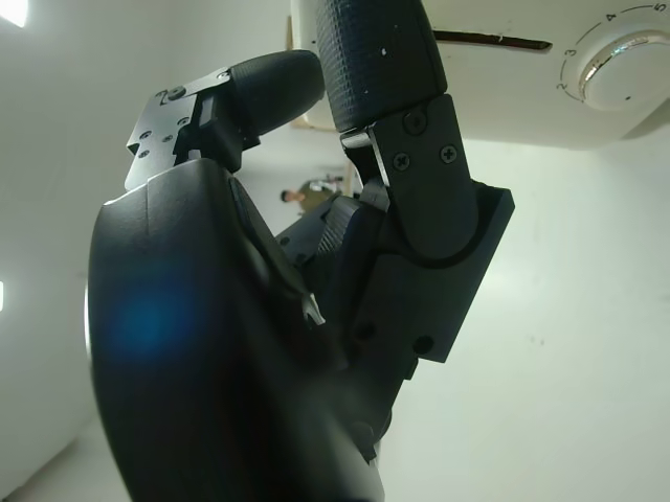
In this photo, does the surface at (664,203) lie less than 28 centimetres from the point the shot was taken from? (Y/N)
Y
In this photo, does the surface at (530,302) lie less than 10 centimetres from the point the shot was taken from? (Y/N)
N
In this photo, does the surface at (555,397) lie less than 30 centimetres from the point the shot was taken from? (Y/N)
Y
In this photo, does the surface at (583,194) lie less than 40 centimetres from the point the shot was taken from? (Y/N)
Y
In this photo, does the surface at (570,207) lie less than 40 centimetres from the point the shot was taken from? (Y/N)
Y
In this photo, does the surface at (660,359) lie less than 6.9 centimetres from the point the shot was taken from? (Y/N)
N
